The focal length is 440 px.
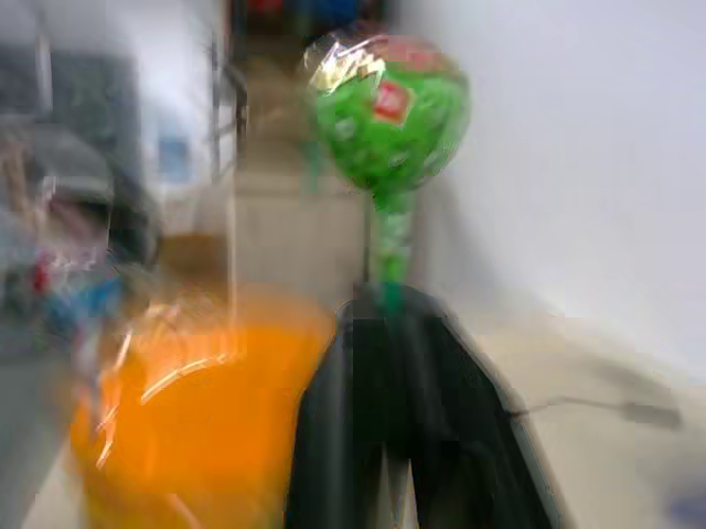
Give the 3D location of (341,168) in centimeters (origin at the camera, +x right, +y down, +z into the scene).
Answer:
(-0.1, -2.0, 9.0)

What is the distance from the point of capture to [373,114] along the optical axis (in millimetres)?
84

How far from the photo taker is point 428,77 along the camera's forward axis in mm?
85

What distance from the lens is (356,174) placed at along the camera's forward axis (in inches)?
3.49

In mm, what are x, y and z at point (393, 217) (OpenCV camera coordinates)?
(10, -10, 94)

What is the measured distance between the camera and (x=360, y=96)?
8.4cm

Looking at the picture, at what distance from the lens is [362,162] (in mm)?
87

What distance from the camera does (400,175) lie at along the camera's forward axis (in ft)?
0.29

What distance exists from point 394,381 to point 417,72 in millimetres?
59

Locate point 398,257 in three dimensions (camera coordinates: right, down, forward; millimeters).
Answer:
(11, -1, 94)

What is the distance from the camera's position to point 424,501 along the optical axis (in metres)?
0.06

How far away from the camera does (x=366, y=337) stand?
72 millimetres

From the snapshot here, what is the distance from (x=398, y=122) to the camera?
0.08 metres
